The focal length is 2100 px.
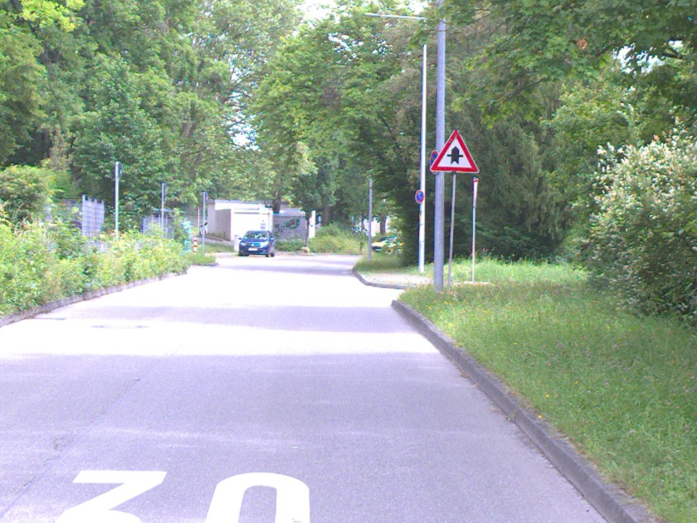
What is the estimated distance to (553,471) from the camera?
12.4m

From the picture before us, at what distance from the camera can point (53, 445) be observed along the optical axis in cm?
1342

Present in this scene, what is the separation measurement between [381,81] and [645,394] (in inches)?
2531

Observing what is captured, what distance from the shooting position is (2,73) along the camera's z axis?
55.5m

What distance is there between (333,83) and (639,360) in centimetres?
6318

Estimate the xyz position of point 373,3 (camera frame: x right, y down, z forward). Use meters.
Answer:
(0.91, -9.57, 78.55)

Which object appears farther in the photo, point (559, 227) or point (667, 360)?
point (559, 227)

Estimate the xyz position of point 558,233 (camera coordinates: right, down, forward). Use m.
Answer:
(6.98, -0.91, 69.88)

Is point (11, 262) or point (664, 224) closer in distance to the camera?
point (664, 224)

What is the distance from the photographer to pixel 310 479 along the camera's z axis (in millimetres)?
11868

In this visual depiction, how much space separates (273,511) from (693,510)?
2374 millimetres

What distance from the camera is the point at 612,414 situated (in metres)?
13.1

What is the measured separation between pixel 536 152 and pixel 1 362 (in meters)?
49.3

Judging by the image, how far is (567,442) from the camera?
12.9 m

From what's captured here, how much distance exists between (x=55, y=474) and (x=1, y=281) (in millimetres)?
15298

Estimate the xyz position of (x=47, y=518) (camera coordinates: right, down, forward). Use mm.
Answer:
(-1472, 1247, 10285)

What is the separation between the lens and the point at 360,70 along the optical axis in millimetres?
78989

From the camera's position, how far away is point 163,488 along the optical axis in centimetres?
1144

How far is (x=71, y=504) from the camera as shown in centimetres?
1087

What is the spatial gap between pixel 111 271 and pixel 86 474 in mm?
25806

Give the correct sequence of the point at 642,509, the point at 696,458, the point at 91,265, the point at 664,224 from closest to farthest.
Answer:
the point at 642,509, the point at 696,458, the point at 664,224, the point at 91,265

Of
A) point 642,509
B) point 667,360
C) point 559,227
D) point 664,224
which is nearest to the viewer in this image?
point 642,509

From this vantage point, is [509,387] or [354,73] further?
[354,73]
